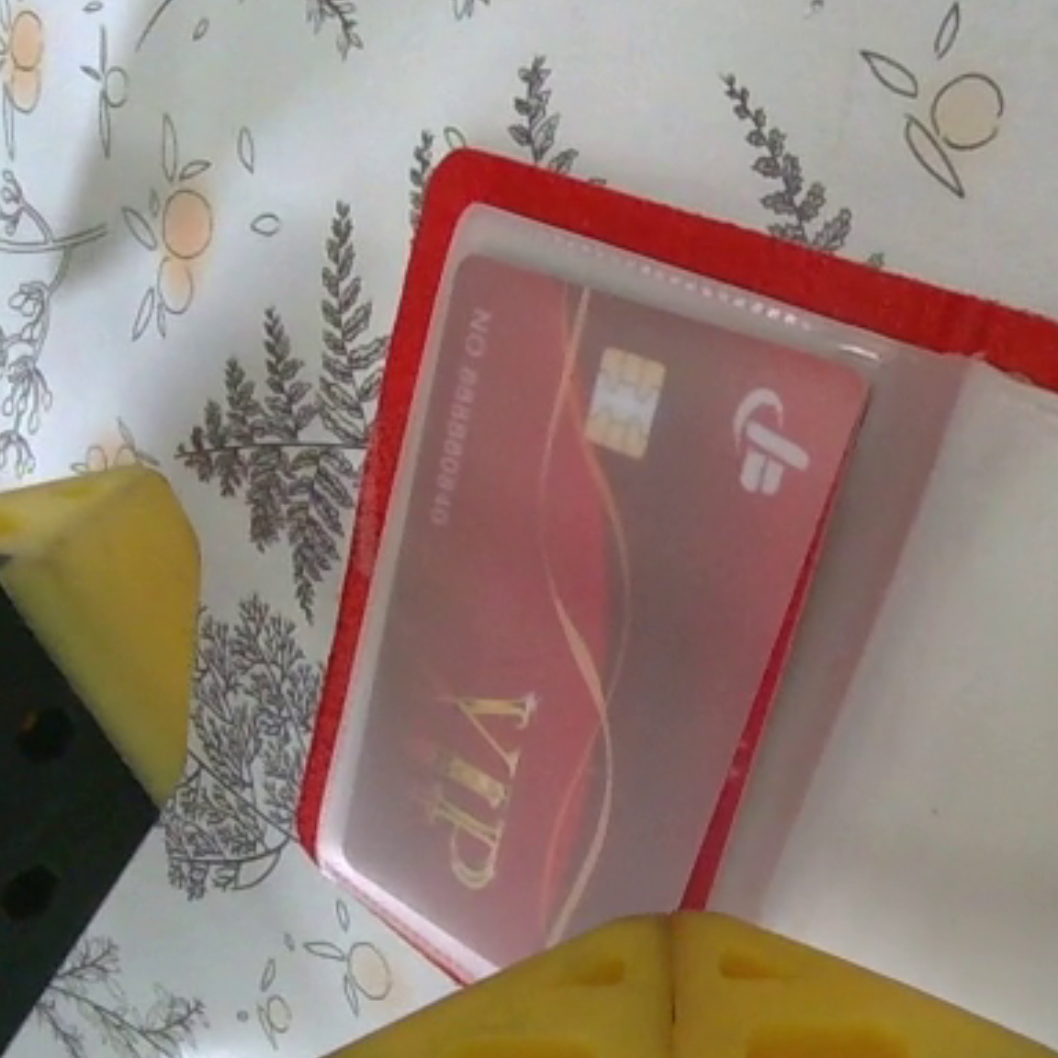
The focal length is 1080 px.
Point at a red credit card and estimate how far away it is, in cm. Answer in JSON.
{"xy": [629, 469], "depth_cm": 12.5}
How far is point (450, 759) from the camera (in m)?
0.145
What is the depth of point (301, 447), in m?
0.163
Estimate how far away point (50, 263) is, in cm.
19.4
